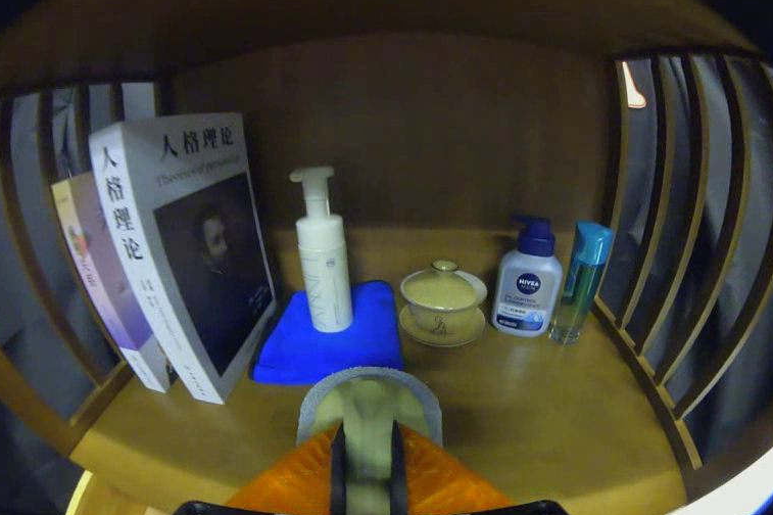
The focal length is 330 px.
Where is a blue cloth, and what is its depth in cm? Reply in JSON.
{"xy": [305, 355], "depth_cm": 28.2}
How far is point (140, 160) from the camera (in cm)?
15.4
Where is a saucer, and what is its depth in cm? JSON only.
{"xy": [464, 326], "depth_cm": 29.4}
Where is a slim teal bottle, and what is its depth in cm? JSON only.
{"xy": [591, 247], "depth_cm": 23.9}
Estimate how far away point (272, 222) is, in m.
0.375
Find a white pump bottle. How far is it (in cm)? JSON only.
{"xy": [323, 252], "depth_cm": 28.5}
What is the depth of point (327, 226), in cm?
27.7
